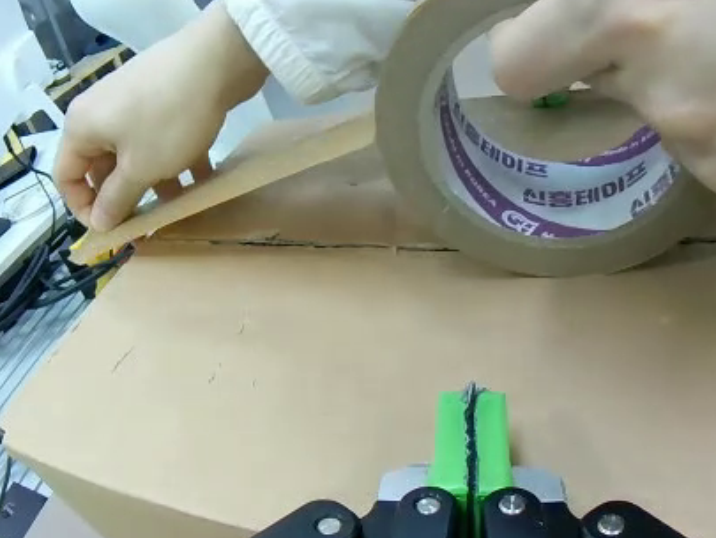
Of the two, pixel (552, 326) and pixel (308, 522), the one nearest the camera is pixel (308, 522).
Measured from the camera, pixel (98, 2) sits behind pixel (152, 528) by 36.8 centimeters.
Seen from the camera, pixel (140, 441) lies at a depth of 20.2 centimeters.
